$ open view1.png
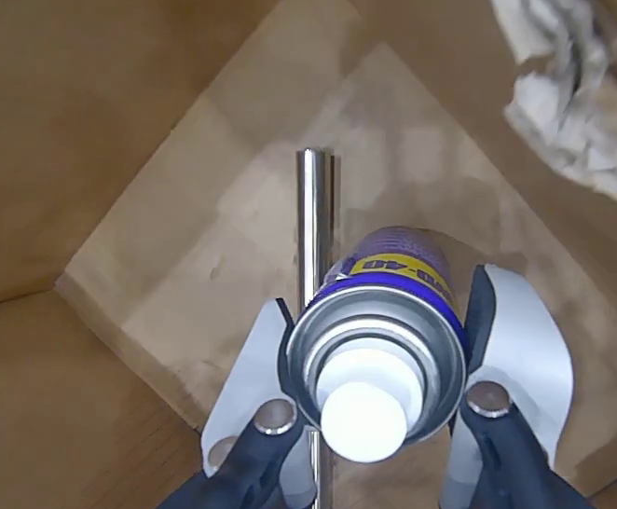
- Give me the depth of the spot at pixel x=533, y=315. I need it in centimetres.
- 9.3 cm.
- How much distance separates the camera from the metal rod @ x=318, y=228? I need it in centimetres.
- 21.9 cm.
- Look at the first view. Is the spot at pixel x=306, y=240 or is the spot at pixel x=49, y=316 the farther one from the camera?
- The spot at pixel x=49, y=316.
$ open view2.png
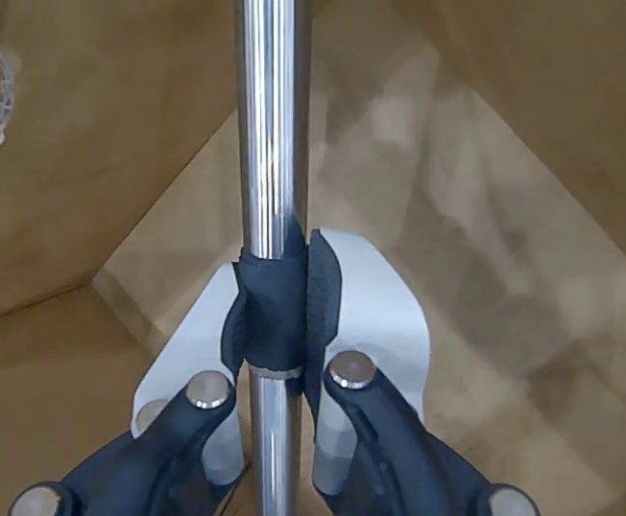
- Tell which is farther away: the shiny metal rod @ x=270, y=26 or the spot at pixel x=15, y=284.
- The spot at pixel x=15, y=284.
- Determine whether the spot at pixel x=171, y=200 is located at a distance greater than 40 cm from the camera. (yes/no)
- No.
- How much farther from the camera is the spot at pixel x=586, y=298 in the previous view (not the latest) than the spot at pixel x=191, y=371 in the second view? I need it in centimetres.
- 10.4 cm.
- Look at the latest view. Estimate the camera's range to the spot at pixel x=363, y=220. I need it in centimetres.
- 22.7 cm.
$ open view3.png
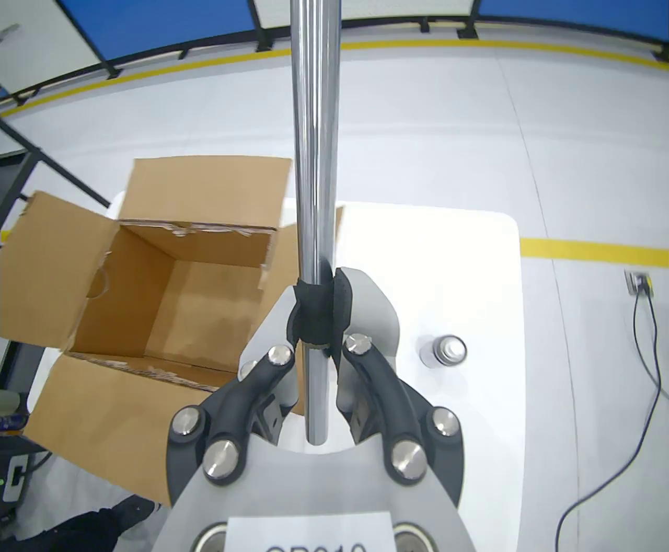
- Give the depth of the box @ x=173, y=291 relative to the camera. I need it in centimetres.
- 52.7 cm.
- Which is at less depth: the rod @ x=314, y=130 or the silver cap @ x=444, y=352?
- The rod.
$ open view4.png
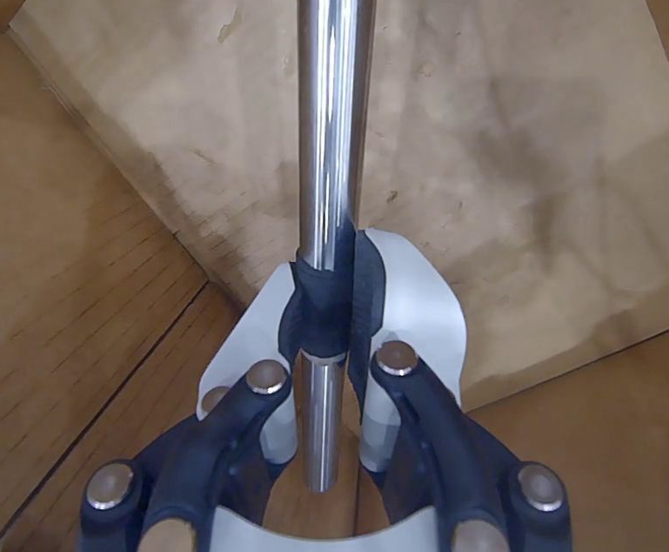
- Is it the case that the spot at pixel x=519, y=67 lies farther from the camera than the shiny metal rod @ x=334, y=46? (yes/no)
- Yes.
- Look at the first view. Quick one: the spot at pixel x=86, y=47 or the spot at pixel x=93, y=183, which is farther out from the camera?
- The spot at pixel x=93, y=183.
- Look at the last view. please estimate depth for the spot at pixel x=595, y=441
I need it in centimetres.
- 19.2 cm.
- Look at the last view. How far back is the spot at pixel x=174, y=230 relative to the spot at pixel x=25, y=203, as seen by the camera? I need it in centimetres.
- 5.7 cm.
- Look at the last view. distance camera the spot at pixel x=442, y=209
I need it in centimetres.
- 18.9 cm.
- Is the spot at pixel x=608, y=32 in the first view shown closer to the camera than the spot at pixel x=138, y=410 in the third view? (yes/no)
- Yes.
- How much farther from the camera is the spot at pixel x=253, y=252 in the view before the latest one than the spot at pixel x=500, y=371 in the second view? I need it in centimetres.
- 21.7 cm.
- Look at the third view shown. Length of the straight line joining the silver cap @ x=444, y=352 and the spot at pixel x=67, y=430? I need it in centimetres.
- 49.6 cm.
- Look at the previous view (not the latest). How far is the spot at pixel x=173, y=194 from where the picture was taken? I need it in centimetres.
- 41.1 cm.
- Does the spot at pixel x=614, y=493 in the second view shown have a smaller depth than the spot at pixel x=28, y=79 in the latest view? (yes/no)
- No.
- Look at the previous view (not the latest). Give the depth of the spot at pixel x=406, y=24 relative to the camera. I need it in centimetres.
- 179.4 cm.
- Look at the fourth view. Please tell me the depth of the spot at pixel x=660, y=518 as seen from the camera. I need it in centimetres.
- 15.5 cm.
